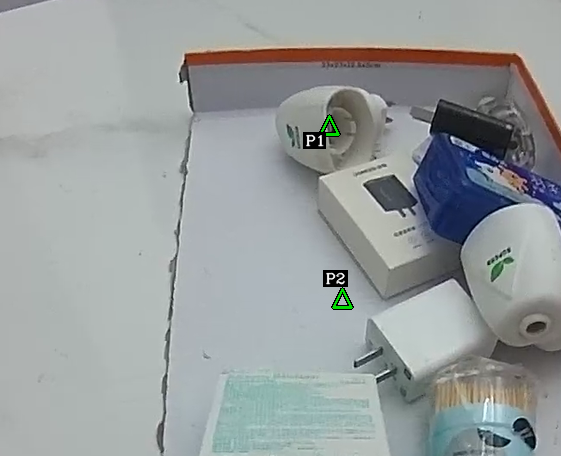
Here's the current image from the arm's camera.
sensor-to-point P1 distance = 37.7 centimetres.
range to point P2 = 33.6 centimetres.
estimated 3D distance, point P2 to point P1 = 10.6 centimetres.
